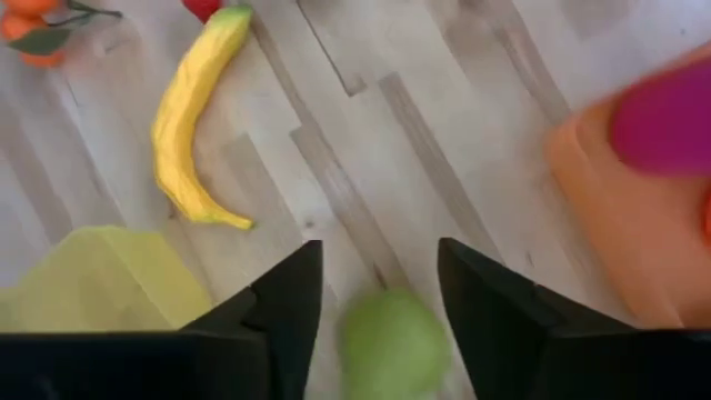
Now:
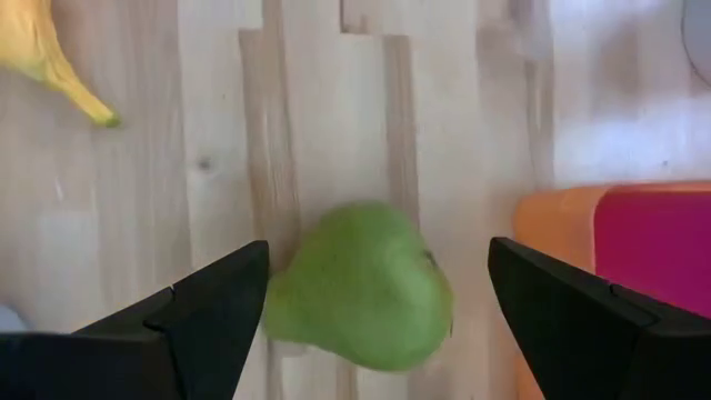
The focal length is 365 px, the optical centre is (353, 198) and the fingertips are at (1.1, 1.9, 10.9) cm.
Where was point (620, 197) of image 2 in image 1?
[629, 100]
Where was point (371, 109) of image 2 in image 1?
[394, 136]
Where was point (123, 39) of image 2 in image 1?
[236, 177]
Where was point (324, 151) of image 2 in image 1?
[377, 181]
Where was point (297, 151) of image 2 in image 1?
[359, 189]
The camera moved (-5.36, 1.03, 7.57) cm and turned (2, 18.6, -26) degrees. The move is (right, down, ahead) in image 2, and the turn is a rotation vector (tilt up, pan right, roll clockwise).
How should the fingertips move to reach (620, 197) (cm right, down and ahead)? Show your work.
Same point in image 1: (629, 100)
Lens distortion: small
With the camera's turn undone = (629, 100) rotated by (-2, -18.6, 26) degrees = (486, 213)
Disparity in x = 486 − 620 = -134 px
Pixels from centre = 486 − 353 = 133 px
Depth = (focal length × move right − pixels from centre × move ahead) / disparity = (365 × (-5.36) − 133 × 7.57) / (-134) = (-1956.4 − 1006.81) / (-134) = -2963.21 / (-134) = 22.1 cm
Right of the camera ≈ 16.4 cm
Down from the camera ≈ -0.1 cm
From the fingertips = (right, down, depth) − fingertips = (16.4, -0.1, 22.1) − (1.1, 1.9, 10.9) = (15.3, -2.0, 11.2) cm
Would closing now pinch that exact spot? no
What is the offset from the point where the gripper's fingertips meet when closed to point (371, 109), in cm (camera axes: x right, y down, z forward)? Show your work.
Same point in image 1: (394, 136)
Lens distortion: small
With the camera's turn undone = (394, 136) rotated by (-2, -18.6, 26) degrees = (299, 146)
Disparity in x = 299 − 371 = -72 px
Pixels from centre = 299 − 353 = -54 px
Depth = (focal length × move right − pixels from centre × move ahead) / disparity = (365 × (-5.36) − (-54) × 7.57) / (-72) = (-1956.4 − (-408.78)) / (-72) = -1547.62 / (-72) = 21.5 cm
Right of the camera = (x − centre x) × depth / focal length = (371 − 353) × 21.5 / 365 = 1.1 cm
Down from the camera = (y − centre y) × depth / focal length = (109 − 198) × 21.5 / 365 = -5.2 cm
From the fingertips = (right, down, depth) − fingertips = (1.1, -5.2, 21.5) − (1.1, 1.9, 10.9) = (0.0, -7.1, 10.6) cm
Would closing now pinch that exact spot? no
